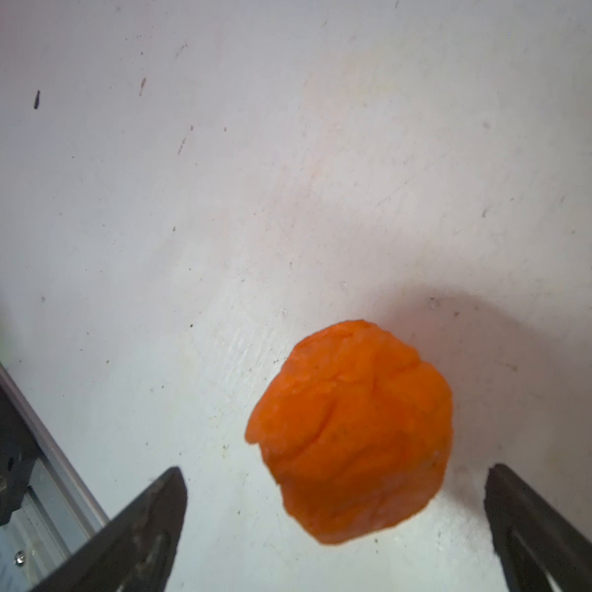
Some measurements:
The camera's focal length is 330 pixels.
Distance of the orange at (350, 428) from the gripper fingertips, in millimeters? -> 23 mm.
